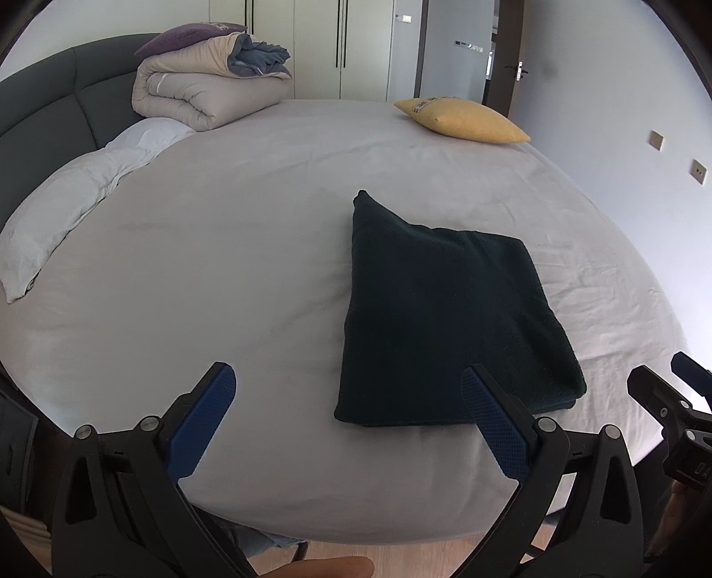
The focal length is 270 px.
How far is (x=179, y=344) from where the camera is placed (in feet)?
1.056

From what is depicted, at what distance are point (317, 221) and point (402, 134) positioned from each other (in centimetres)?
69.5

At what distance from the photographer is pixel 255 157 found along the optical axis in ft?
2.453

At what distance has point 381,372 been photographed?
29.7 centimetres

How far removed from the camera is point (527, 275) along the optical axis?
1.344 feet

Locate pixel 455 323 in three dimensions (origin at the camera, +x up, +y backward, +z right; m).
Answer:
(-0.041, -0.343, 0.138)

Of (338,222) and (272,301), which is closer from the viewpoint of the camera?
(272,301)

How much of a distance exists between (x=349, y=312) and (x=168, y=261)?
0.355m

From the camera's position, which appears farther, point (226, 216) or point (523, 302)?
point (226, 216)

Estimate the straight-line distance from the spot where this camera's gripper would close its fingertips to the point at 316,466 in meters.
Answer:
0.177

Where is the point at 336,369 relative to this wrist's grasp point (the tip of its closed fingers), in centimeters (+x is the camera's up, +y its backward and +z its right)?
(-5.6, -18.1, -1.6)

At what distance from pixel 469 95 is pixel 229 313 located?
15.341 ft

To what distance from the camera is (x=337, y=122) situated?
1044mm

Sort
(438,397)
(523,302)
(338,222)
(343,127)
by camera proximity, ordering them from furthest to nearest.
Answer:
(343,127) > (338,222) > (523,302) > (438,397)

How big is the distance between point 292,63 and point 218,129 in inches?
55.40

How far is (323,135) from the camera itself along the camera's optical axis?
893 millimetres

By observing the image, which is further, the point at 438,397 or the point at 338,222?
the point at 338,222

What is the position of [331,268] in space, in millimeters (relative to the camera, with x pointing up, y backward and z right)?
(35, -425, -29)

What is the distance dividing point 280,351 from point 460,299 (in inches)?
9.91

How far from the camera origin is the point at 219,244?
1.520 feet

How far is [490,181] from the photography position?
0.696m

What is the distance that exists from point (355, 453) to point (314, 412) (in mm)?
63

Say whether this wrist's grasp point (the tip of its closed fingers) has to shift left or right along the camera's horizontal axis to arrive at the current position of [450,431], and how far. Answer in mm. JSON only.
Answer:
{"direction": "right", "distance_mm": 107}

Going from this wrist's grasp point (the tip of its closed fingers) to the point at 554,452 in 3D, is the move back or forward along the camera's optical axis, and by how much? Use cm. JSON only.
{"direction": "back", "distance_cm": 7.6}

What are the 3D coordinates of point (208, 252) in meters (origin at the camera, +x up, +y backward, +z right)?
(0.070, -0.448, -0.253)

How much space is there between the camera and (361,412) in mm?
266

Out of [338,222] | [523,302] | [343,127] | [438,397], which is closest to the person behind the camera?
[438,397]
